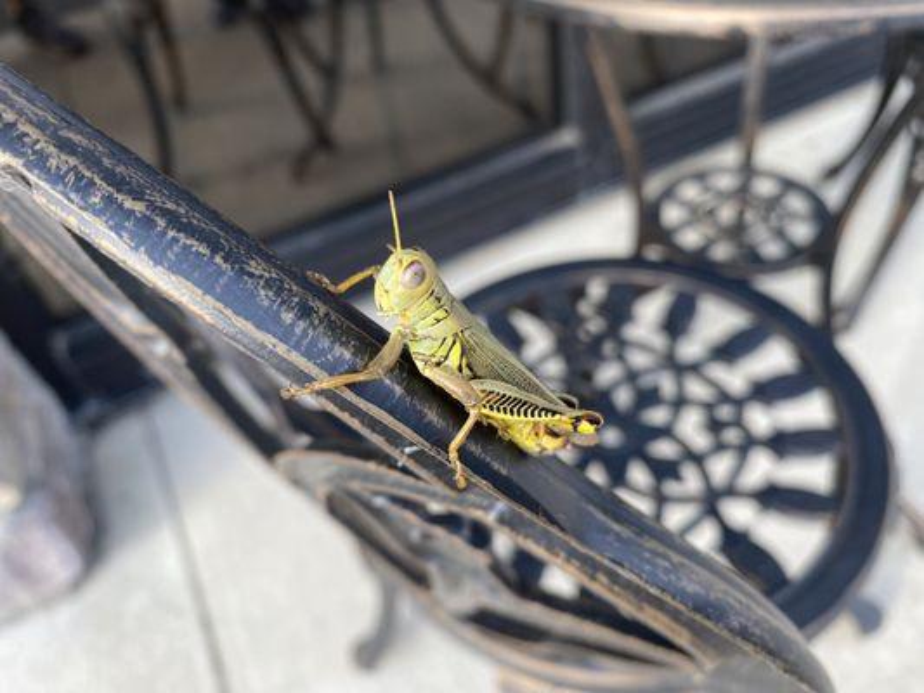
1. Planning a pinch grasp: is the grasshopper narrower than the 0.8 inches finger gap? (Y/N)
Y
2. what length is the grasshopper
I'd say 1.7 inches.
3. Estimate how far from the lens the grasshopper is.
It's 6.6 inches away.
